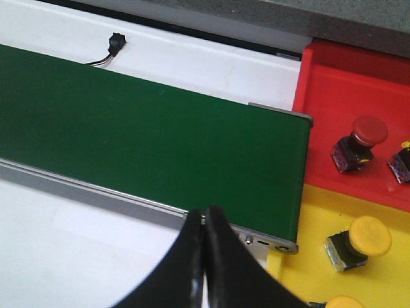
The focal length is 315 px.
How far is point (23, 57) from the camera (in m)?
0.405
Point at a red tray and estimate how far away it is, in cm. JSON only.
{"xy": [339, 77], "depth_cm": 49.6}
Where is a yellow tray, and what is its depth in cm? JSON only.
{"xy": [301, 281], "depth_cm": 33.8}
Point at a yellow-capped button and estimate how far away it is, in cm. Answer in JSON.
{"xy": [360, 242], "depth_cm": 28.7}
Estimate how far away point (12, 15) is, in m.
0.560
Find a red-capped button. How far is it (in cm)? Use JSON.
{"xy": [359, 144], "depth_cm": 36.1}
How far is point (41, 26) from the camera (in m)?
0.545
